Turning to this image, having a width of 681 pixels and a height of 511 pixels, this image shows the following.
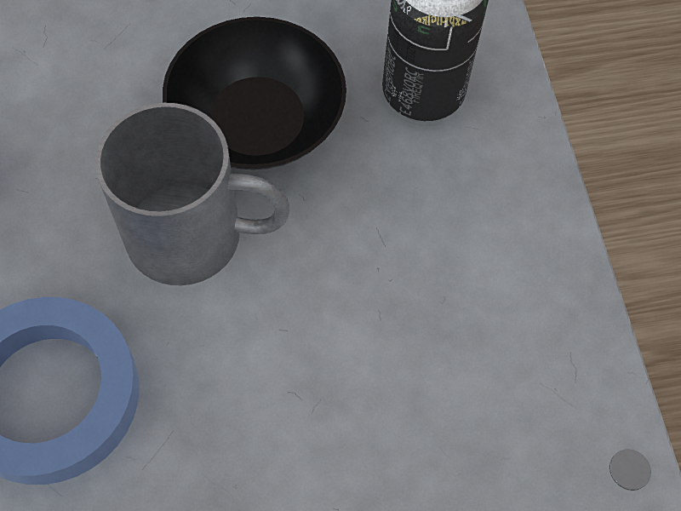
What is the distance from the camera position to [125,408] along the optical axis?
0.588 meters

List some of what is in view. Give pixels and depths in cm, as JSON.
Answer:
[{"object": "mug", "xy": [174, 176], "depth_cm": 67.0}, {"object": "coin", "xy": [630, 469], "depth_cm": 60.1}, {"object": "bowl", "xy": [260, 88], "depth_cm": 71.8}]

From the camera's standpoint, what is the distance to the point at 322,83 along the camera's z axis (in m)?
0.704

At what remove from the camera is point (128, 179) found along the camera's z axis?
0.638 meters

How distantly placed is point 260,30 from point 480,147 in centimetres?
18.4

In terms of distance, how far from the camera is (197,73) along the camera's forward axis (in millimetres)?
705

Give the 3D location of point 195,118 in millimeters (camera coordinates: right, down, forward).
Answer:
(-90, -85, 599)

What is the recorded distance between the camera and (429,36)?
2.036ft

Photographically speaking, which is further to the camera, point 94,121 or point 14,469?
point 94,121

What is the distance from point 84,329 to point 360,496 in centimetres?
20.2

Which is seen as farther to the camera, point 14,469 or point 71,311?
point 71,311

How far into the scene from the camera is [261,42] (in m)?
0.715

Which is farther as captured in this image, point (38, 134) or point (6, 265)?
point (38, 134)

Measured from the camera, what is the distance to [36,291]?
0.646 metres

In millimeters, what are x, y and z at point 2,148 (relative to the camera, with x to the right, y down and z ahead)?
(-243, -77, 694)

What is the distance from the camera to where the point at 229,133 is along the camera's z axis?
2.296ft

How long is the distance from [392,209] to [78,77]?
0.843ft

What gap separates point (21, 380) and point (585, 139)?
3.479 feet
